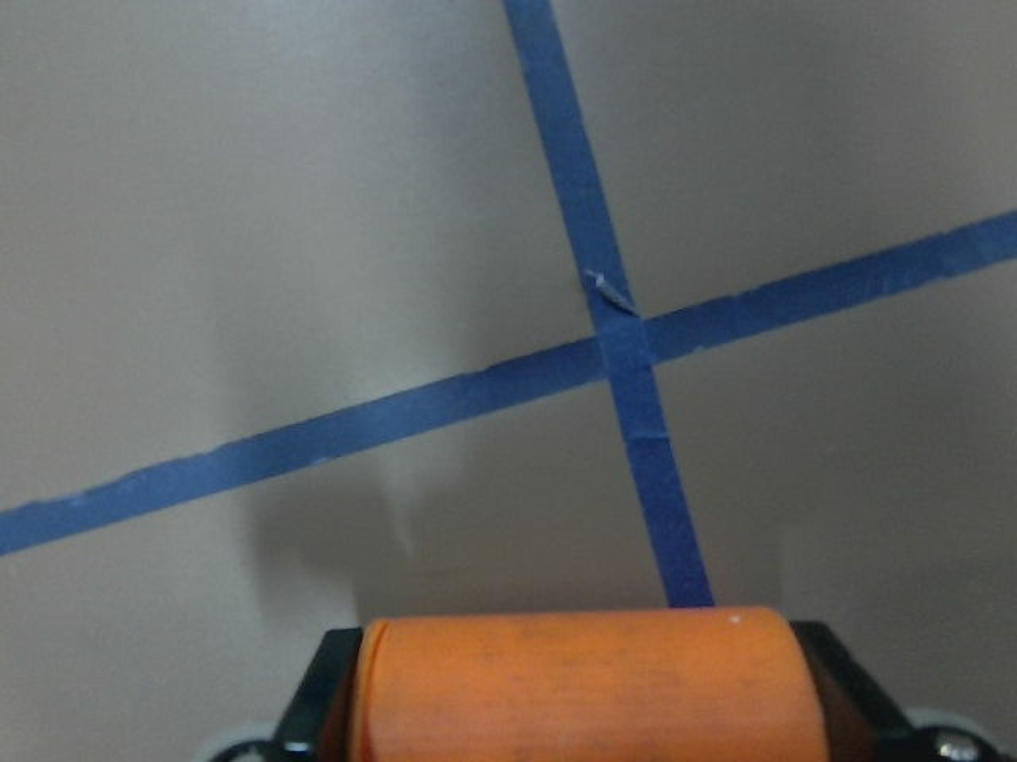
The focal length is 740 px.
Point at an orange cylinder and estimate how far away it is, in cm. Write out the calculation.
Pixel: (704, 683)
Endpoints: (356, 685), (812, 685)
Span in the image = 812 - 356 = 456 px
Real span ~ 8.0 cm
Distance = focal length * real span / span in the image = 740 * 8.0 / 456 = 13.0 cm
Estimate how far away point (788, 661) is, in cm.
13.0
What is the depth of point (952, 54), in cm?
16.0
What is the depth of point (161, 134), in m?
0.165
